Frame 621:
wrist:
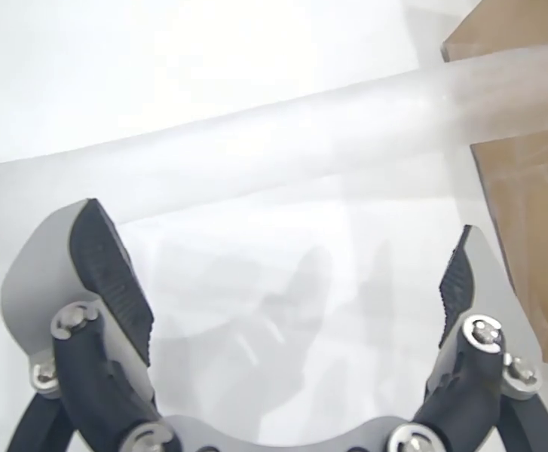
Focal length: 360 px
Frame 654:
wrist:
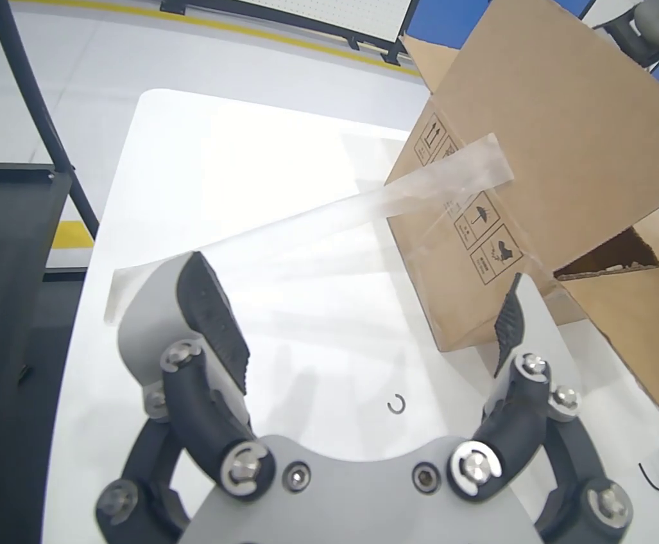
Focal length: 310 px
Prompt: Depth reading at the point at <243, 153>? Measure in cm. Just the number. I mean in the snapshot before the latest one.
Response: 20.1

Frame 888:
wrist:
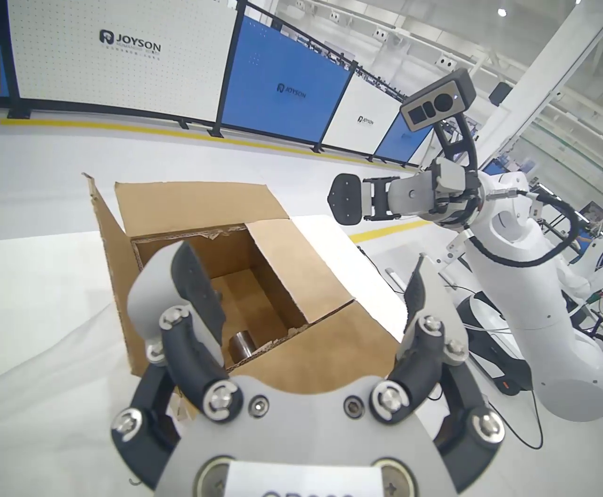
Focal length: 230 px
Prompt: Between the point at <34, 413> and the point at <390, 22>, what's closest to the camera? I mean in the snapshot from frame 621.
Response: point at <34, 413>

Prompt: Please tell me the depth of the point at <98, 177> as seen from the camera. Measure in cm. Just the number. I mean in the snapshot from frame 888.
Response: 130.7

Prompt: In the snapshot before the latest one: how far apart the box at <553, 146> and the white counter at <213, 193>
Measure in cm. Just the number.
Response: 34.5

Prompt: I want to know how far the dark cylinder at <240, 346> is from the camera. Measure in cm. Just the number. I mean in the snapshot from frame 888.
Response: 39.7

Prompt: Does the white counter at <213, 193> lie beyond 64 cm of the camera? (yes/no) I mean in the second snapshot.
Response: no

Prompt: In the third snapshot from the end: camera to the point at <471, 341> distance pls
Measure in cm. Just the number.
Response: 7.9

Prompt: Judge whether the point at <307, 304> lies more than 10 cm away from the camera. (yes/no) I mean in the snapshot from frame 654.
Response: yes

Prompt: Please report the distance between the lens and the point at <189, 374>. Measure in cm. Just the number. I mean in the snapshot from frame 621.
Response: 16.9

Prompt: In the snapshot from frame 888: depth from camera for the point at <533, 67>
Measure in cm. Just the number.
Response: 353.8

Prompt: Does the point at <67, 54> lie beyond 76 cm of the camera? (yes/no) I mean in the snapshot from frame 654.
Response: yes

